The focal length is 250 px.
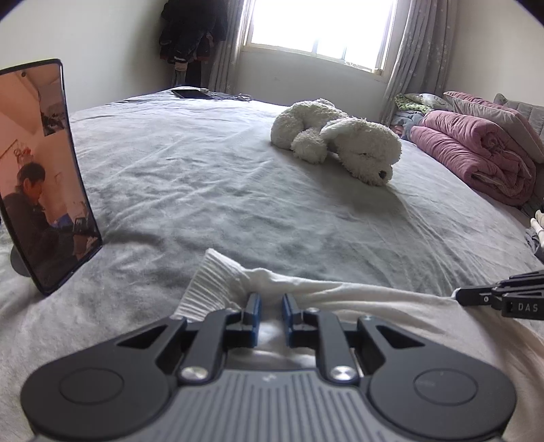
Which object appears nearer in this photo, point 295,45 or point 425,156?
point 425,156

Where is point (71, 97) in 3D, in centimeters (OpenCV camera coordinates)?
(-122.2, -87.9, 102.7)

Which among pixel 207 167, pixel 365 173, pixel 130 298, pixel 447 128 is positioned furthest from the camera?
pixel 447 128

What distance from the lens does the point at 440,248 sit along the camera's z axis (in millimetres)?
278

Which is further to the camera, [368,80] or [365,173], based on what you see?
[368,80]

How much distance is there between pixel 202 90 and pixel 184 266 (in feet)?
4.760

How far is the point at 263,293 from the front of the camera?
155 millimetres

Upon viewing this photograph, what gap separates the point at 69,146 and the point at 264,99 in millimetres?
2446

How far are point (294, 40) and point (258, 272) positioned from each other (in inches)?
106.31

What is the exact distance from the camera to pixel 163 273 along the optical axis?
16.3 cm

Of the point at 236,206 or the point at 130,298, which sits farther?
the point at 236,206

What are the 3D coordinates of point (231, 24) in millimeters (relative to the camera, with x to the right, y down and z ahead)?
(-340, -1962, 1693)

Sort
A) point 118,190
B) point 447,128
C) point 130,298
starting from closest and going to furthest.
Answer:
point 130,298
point 118,190
point 447,128

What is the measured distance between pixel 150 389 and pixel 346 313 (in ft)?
0.429

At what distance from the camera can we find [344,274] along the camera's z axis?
202 mm

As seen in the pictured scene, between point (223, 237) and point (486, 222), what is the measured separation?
605 mm

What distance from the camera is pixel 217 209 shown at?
0.801ft

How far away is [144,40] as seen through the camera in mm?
1413

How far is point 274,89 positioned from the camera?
2.145 m

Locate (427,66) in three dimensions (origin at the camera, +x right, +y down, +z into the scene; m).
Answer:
(1.533, -1.667, 1.654)

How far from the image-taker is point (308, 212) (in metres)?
0.276

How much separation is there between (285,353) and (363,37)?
2.876 metres

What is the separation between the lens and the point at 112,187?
9.79 inches
